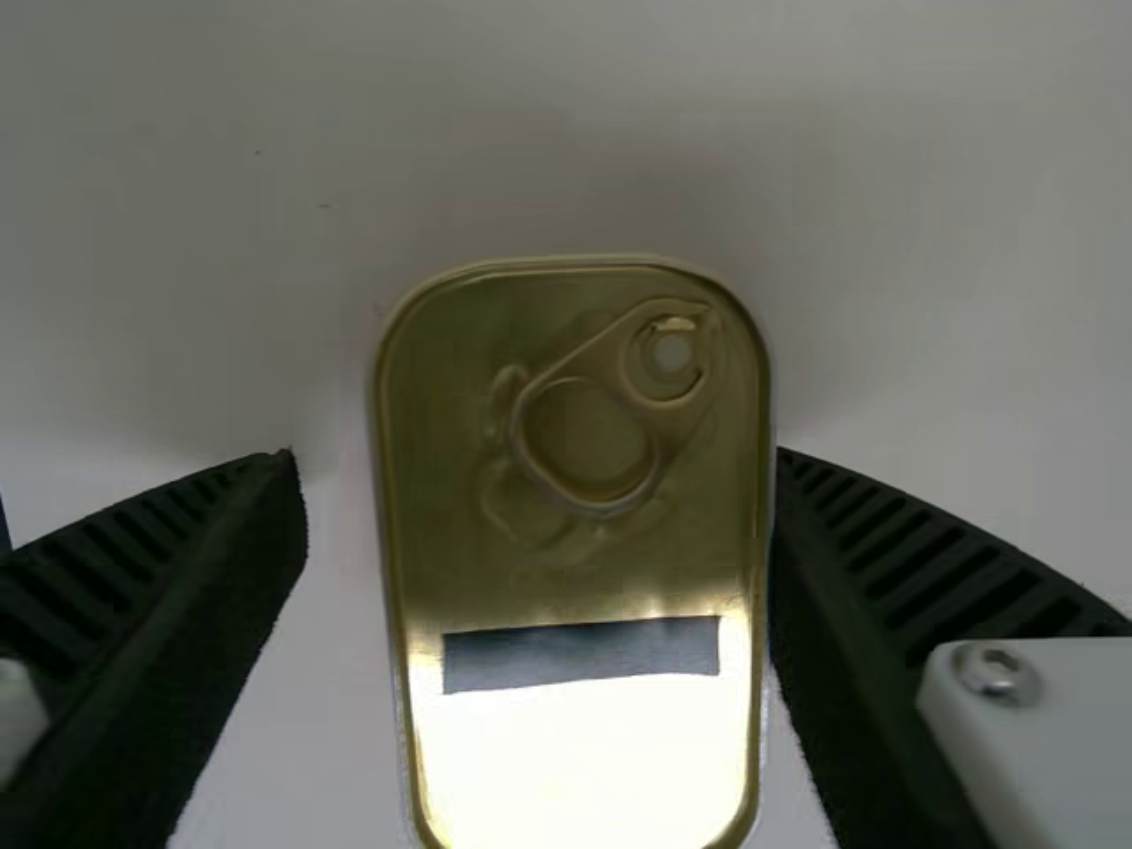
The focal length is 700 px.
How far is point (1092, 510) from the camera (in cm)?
15.8
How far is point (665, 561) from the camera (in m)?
0.104
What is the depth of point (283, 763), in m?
0.157
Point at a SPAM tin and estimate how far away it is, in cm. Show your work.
Location: (573, 566)
Edge pixels: (382, 553), (766, 553)
Span in pixels = 766 - 382 = 384 px
True span ≈ 5.7 cm
Depth = focal length * true span / span in pixels = 700 * 5.7 / 384 = 10.4 cm
